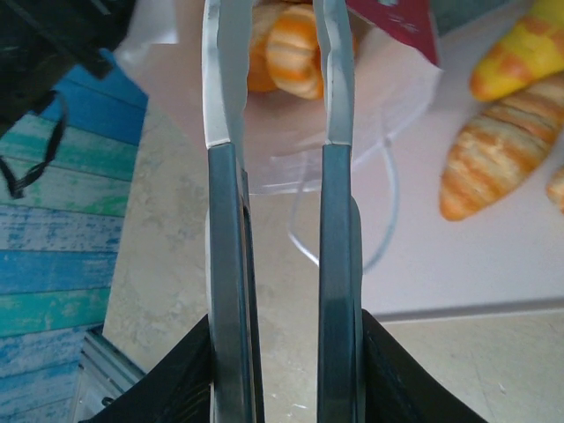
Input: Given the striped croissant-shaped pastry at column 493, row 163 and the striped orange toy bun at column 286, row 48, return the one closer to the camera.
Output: the striped croissant-shaped pastry
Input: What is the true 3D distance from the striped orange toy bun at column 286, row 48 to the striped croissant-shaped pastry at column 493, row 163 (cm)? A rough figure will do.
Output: 21cm
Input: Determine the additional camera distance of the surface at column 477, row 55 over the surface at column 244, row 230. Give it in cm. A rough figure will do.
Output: 25cm
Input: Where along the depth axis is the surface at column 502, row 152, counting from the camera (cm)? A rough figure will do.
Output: 27cm
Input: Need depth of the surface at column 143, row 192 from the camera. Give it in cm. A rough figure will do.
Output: 67cm
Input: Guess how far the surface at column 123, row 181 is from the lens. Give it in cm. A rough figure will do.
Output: 76cm
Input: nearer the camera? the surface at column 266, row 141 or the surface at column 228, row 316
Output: the surface at column 228, row 316
